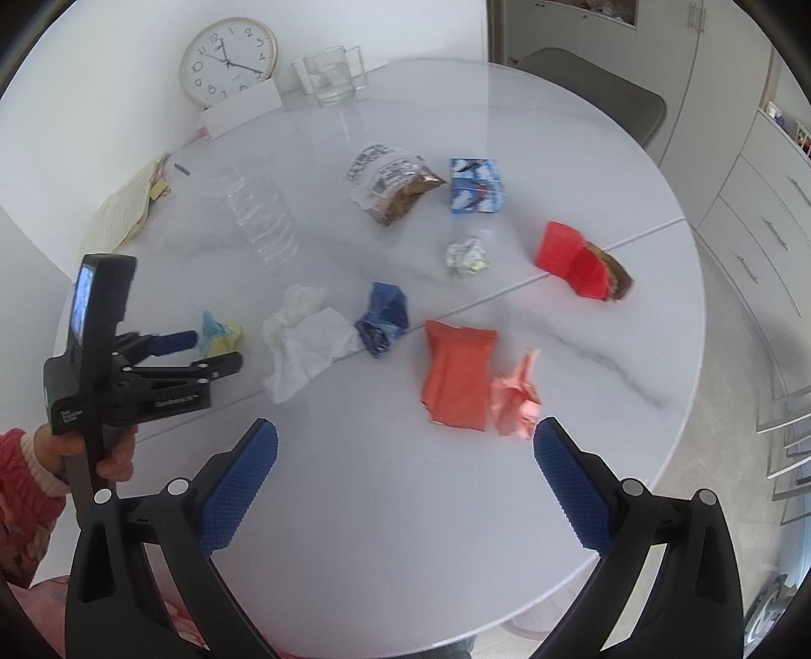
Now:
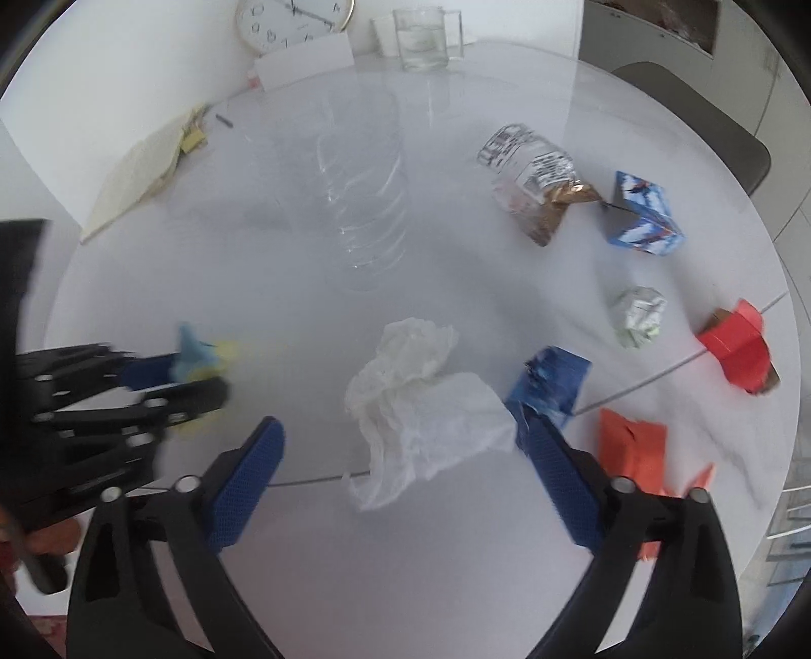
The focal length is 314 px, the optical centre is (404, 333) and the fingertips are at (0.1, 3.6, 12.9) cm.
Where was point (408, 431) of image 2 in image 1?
[292, 343]
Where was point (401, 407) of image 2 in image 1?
[289, 332]
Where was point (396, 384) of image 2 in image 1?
[287, 320]
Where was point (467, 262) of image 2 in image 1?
[340, 248]
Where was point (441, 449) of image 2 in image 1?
[312, 353]
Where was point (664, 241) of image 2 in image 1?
[488, 199]
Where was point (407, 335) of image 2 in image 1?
[293, 294]
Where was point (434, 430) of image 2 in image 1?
[306, 341]
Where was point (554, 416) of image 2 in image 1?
[387, 328]
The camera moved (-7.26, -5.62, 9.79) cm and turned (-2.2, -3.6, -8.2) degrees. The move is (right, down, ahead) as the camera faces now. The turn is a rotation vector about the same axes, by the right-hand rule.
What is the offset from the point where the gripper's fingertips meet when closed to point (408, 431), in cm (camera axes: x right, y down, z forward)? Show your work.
Same point in image 1: (292, 343)
Lens distortion: small
With the camera's turn undone = (292, 343) rotated by (2.2, 3.6, 8.2) degrees = (314, 317)
Parallax in y = 317 - 431 = -114 px
Pixels from centre = 317 - 333 = -16 px
Depth = (focal length * move down - pixels from centre * move ahead) / parallax = (314 * (-5.62) - (-16) * 9.79) / (-114) = (-1764.68 - (-156.64)) / (-114) = -1608.04 / (-114) = 14.1 cm
Right of the camera = (x - centre x) * depth / focal length = (408 - 404) * 14.1 / 314 = 0.2 cm
Down from the camera = (y - centre y) * depth / focal length = (431 - 333) * 14.1 / 314 = 4.4 cm
From the fingertips = (right, down, depth) - fingertips = (0.2, 4.4, 14.1) - (0.1, 3.6, 12.9) = (0.1, 0.8, 1.2) cm
Between the fingers? maybe
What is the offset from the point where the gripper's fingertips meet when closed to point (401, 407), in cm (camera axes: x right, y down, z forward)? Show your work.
Same point in image 1: (289, 332)
Lens distortion: small
With the camera's turn undone = (289, 332) rotated by (2.2, 3.6, 8.2) degrees = (313, 305)
Parallax in y = 305 - 407 = -102 px
Pixels from centre = 305 - 333 = -28 px
Depth = (focal length * move down - pixels from centre * move ahead) / parallax = (314 * (-5.62) - (-28) * 9.79) / (-102) = (-1764.68 - (-274.12)) / (-102) = -1490.56 / (-102) = 14.6 cm
Right of the camera = (x - centre x) * depth / focal length = (401 - 404) * 14.6 / 314 = -0.1 cm
Down from the camera = (y - centre y) * depth / focal length = (407 - 333) * 14.6 / 314 = 3.4 cm
From the fingertips = (right, down, depth) - fingertips = (-0.1, 3.4, 14.6) - (0.1, 3.6, 12.9) = (-0.2, -0.2, 1.7) cm
Between the fingers? no
